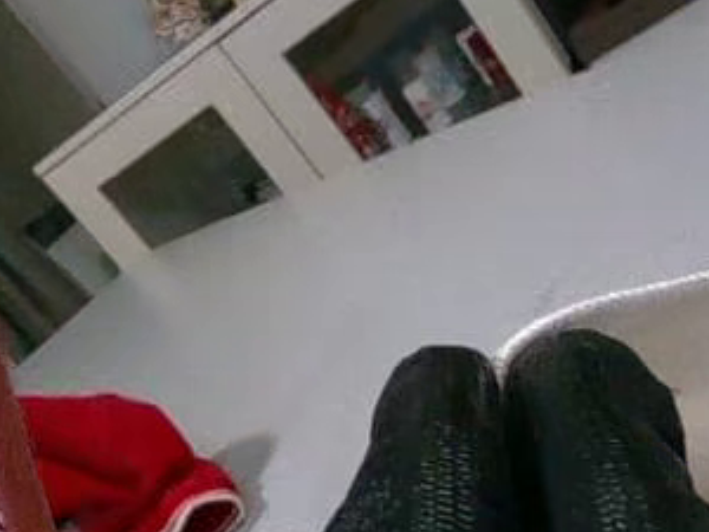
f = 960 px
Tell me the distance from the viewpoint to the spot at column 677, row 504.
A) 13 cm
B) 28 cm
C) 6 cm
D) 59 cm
C
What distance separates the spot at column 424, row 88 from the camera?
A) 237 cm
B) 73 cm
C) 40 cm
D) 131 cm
D
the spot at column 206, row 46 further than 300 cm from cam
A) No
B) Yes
A
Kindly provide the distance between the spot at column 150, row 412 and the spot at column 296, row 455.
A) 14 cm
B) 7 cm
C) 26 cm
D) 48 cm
B
